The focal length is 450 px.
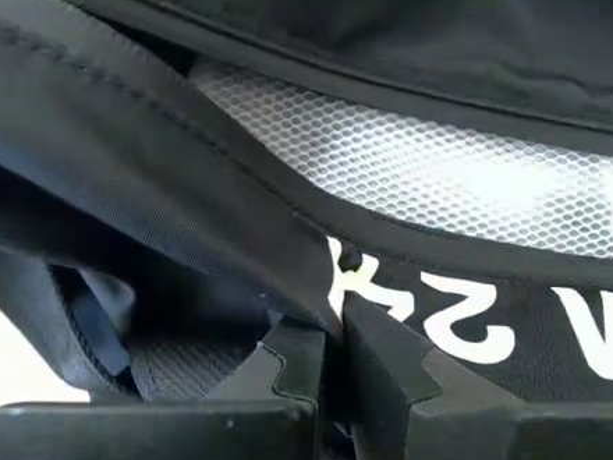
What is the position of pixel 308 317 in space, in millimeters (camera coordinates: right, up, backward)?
(0, -16, -84)

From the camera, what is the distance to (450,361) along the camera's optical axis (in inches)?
2.75

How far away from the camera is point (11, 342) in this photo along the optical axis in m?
0.22

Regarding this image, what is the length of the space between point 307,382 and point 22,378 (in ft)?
0.72

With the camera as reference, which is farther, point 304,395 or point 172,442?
point 304,395

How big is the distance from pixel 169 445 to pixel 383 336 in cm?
5.1

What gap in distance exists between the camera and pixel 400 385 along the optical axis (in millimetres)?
63

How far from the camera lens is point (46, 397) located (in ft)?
0.72

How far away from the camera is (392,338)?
3.08 inches

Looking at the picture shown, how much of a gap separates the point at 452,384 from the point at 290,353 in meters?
0.02

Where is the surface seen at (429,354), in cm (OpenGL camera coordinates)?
(1.9, -2.0, -7.2)

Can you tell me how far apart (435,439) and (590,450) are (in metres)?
0.02

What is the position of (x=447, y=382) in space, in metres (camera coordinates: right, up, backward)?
(0.020, -0.021, -0.063)

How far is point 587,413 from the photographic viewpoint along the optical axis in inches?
1.40

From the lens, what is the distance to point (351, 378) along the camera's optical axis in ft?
0.28

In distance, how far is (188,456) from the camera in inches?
1.37

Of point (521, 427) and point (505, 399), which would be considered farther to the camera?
point (505, 399)

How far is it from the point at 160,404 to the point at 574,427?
0.106 feet

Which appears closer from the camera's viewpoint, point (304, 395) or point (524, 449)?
point (524, 449)

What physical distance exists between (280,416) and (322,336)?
0.149ft

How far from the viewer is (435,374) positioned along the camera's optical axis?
0.07 m
